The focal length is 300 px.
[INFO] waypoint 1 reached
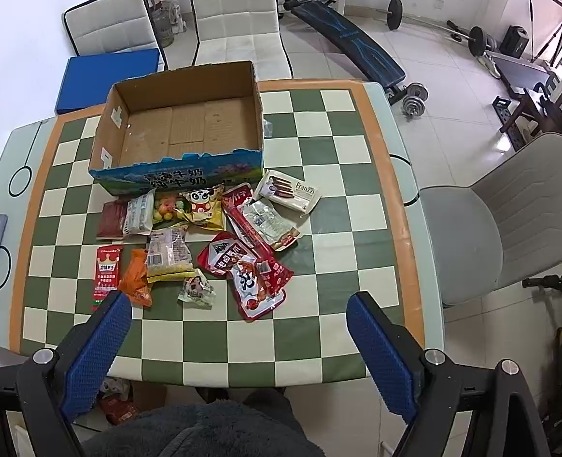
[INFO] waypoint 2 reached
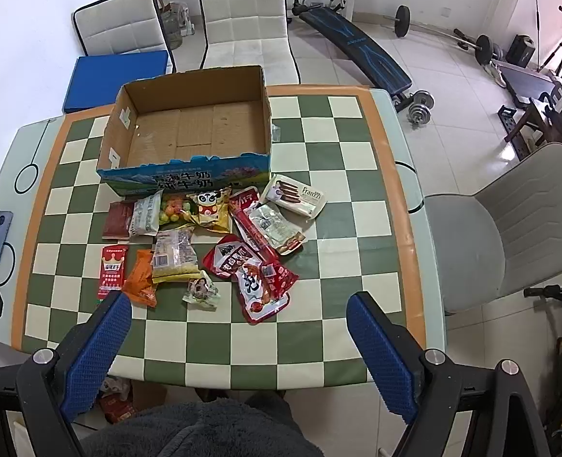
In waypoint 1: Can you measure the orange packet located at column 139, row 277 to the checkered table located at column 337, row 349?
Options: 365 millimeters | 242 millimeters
365 millimeters
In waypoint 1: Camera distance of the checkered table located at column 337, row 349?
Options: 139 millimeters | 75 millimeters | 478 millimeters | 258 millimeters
478 millimeters
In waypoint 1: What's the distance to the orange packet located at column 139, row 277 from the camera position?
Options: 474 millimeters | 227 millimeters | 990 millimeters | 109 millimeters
474 millimeters
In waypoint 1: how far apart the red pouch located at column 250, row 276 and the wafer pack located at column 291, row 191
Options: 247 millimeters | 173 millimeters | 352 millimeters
173 millimeters
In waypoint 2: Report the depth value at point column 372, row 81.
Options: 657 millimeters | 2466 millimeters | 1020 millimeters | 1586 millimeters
1586 millimeters
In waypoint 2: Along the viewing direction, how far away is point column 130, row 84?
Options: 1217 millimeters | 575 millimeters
575 millimeters
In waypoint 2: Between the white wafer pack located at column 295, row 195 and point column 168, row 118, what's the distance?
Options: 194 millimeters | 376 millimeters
376 millimeters
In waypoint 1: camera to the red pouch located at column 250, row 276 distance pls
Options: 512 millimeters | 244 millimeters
512 millimeters
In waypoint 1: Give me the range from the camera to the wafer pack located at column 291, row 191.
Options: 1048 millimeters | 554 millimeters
554 millimeters
